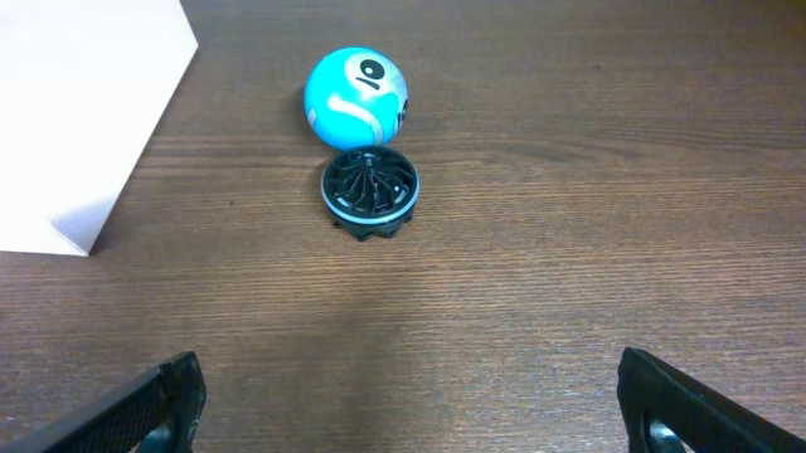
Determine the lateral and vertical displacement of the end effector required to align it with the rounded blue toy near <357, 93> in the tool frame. left: 0.023 metres and up: 0.045 metres
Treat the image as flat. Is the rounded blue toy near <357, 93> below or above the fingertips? above
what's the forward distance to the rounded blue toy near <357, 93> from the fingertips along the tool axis about 0.152 metres
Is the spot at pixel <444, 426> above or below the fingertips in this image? below
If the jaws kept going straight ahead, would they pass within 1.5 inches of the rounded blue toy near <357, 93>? no
